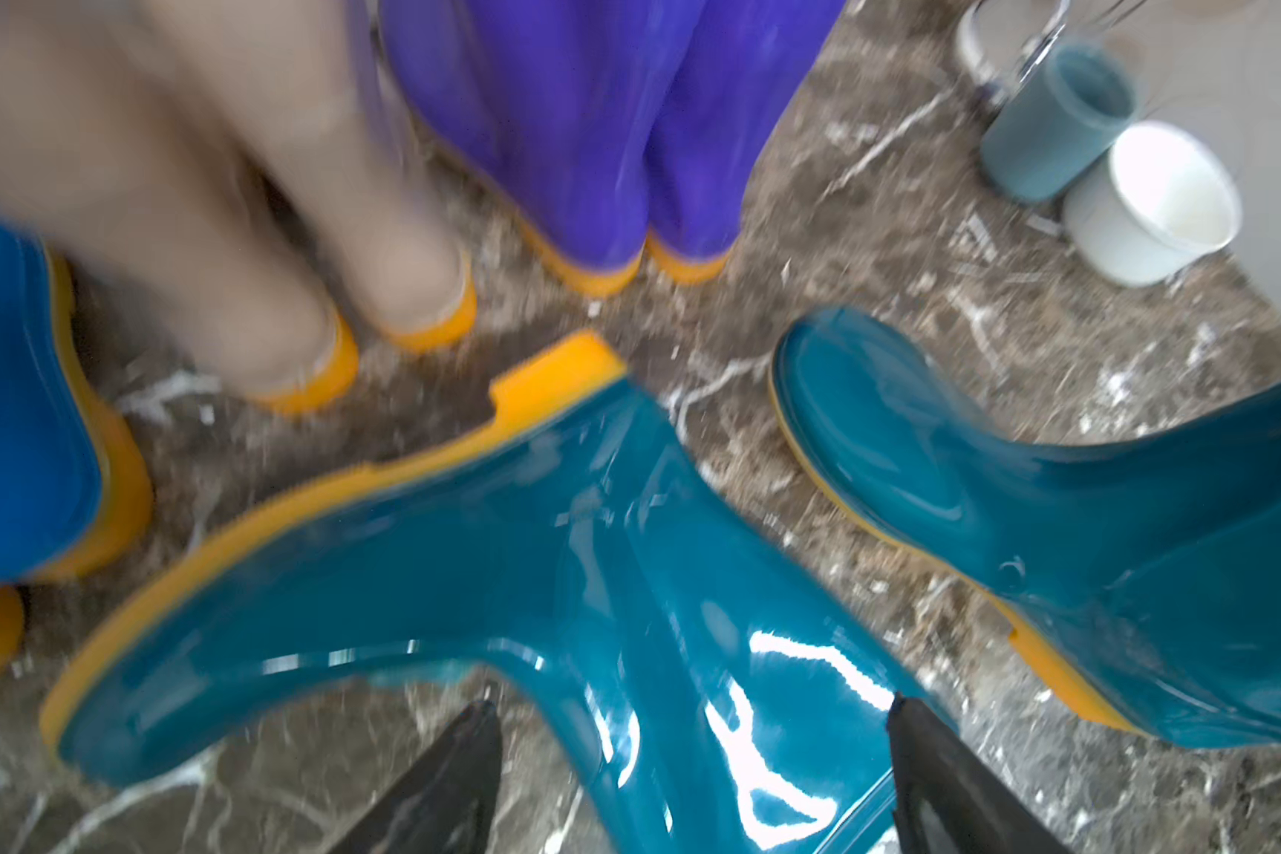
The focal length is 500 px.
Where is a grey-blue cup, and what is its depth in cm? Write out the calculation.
Location: (1071, 109)
Edges: (1020, 91), (1095, 160)
Apparent size = sqrt((1095 - 1020)^2 + (160 - 91)^2) = 102 px
Actual size: about 7.2 cm
Distance from the camera = focal length * actual size / apparent size = 500 * 7.2 / 102 = 35.3 cm
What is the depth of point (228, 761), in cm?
21.8
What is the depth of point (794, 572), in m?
0.261
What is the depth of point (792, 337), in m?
0.243
